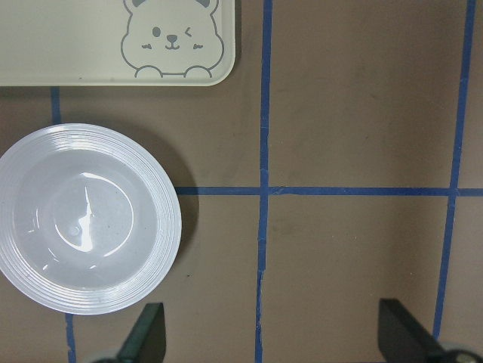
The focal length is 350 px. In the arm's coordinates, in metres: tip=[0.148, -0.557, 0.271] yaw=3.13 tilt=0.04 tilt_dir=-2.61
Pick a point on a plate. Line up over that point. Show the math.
Plate: pixel (83, 218)
Spot straight below the gripper: (246, 208)
Gap right in the picture ≈ -0.197 m
Gap up in the picture ≈ -0.007 m
Picture right, in the arm's axes = (cos(yaw), sin(yaw)) = (cos(3.13), sin(3.13)) = (-1.000, 0.012)
Picture up, in the arm's axes = (-sin(yaw), cos(yaw)) = (-0.012, -1.000)
Move = gap right × picture right + gap up × picture up = -0.197 × (-1.000, 0.012) + (-0.007) × (-0.012, -1.000) = (0.197, 0.005) m
Target = tip + move = (0.148, -0.557) + (0.197, 0.005) = (0.345, -0.552) m
Length of the move = √(0.197² + 0.005²) = 0.197 m
Already lined up (within 0.02 m)? 0.197 ≥ 0.02, so no
